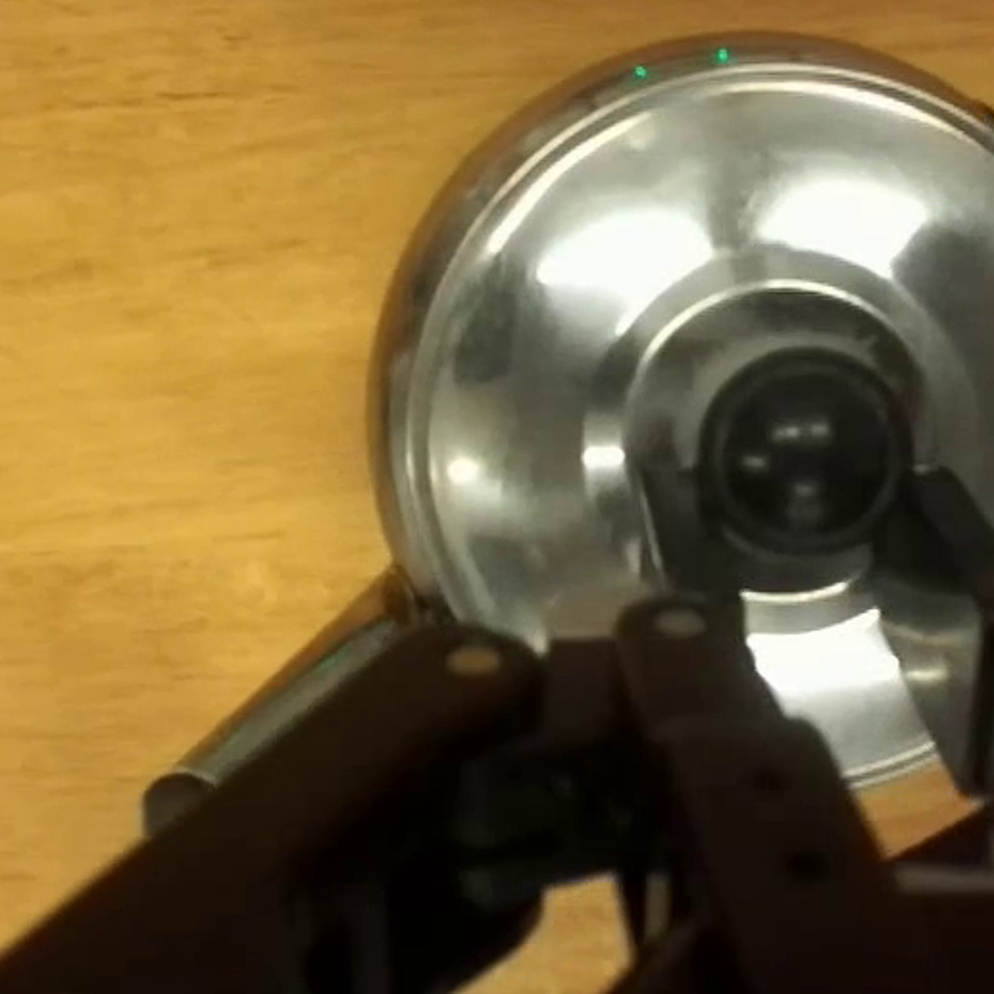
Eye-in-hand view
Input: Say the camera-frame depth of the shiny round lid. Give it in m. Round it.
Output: 0.18m
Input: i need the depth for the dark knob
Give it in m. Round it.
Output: 0.17m
